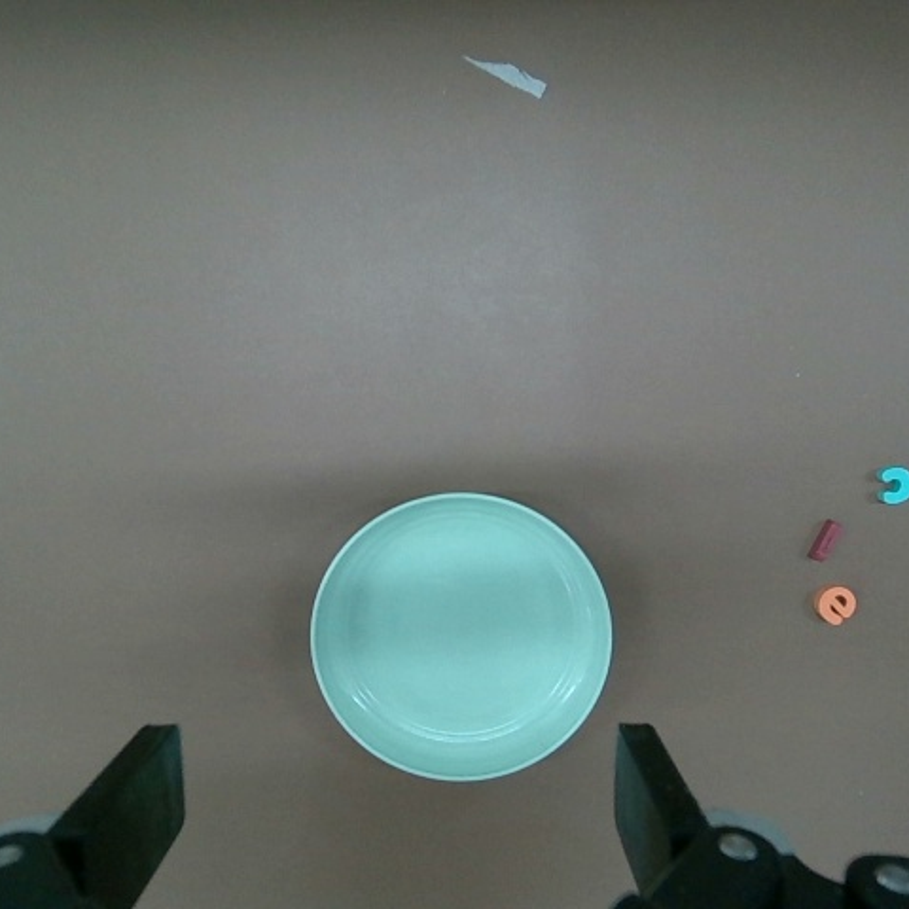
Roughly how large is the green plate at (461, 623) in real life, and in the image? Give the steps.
Real span ≈ 19.6 cm
Opposite edges: (311, 636), (610, 636)
Span in pixels = 610 - 311 = 299 px
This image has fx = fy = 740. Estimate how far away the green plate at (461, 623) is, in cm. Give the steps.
Distance from the camera = focal length × real span / span in pixels = 740 × 19.6 / 299 = 48.5 cm
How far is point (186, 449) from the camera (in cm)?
48.8
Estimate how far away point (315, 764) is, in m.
0.517
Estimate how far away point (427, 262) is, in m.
0.472
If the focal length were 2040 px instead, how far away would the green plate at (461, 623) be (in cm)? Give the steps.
Distance from the camera = focal length × real span / span in pixels = 2040 × 19.6 / 299 = 133.7 cm
